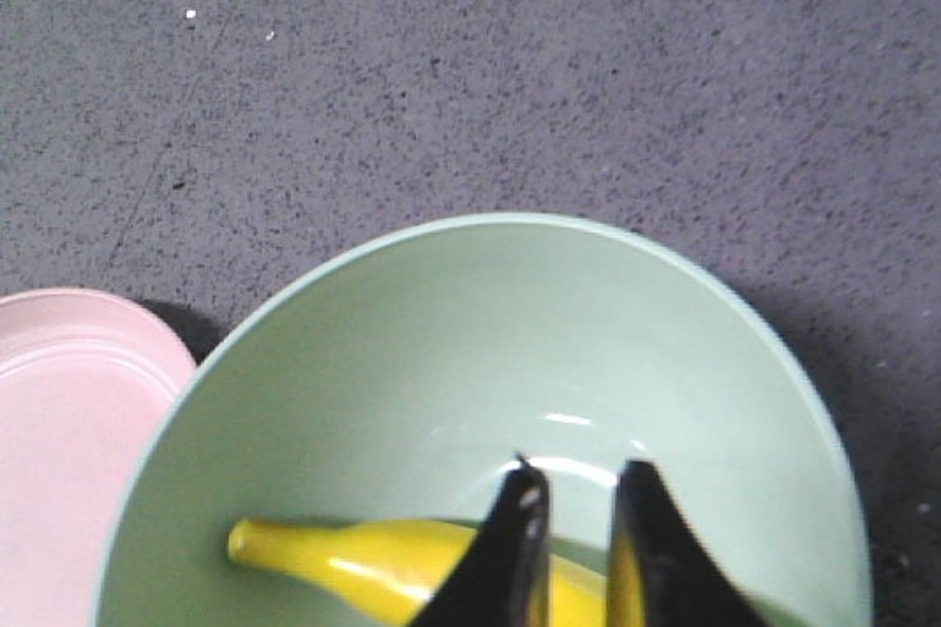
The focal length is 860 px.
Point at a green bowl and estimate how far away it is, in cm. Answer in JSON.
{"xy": [464, 342], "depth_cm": 29.0}
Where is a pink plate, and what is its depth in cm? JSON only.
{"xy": [96, 368], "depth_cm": 37.2}
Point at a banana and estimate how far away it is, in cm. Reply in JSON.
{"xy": [385, 566], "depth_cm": 25.6}
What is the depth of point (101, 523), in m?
0.337
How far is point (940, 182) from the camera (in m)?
0.336
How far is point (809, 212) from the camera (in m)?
0.342
